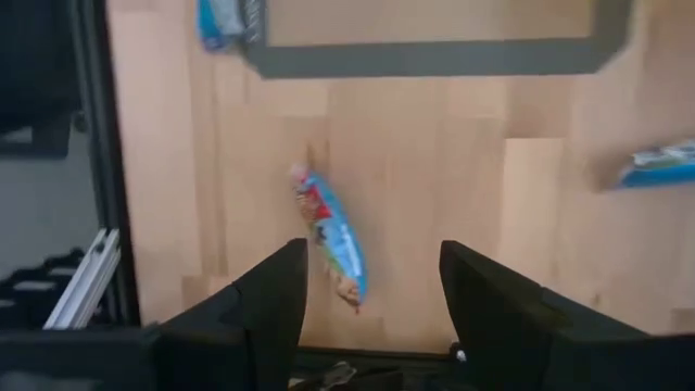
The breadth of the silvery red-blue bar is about 0.035 meters.
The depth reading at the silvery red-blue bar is 0.308 meters.
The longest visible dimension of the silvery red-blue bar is 0.138 meters.
